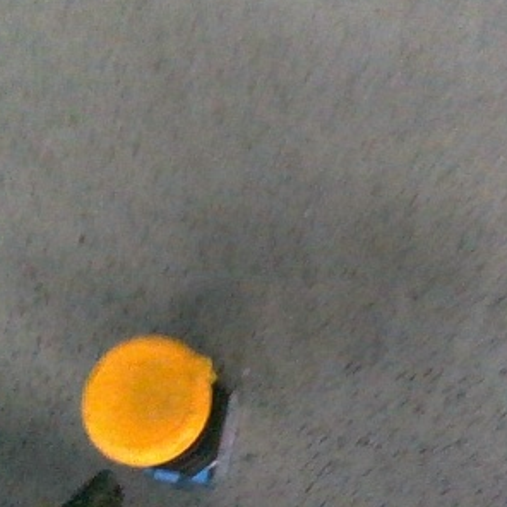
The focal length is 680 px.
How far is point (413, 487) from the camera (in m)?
0.240
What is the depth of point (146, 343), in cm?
19.4
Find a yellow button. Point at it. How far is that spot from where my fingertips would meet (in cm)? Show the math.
Where the fingertips would meet: at (333, 493), depth ≈ 10.0 cm
Yellow button: at (148, 396), depth ≈ 18.7 cm
Ahead = object depth - fingertip depth = 18.7 - 10.0 = 8.7 cm
Right of the fingertips ≈ -4.4 cm
Down from the fingertips ≈ -0.7 cm
Total distance = √(ahead² + right² + down²) = √(8.7² + (-4.4)² + (-0.7)²) = 9.8 cm
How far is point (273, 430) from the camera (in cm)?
25.1
